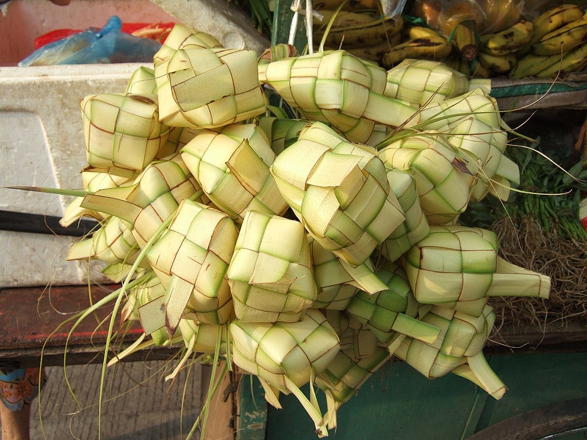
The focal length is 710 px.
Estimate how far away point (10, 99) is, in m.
0.979
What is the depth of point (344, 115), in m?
0.763
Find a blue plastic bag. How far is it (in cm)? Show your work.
Location: (96, 48)
Edges: (18, 63), (160, 43)
Span in pixels = √((160 − 18)² + (63 − 43)²) = 143 px
Real span ≈ 24.0 cm
Distance from the camera = focal length × real span / span in pixels = 710 × 24.0 / 143 = 119.2 cm
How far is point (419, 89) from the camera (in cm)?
86.8
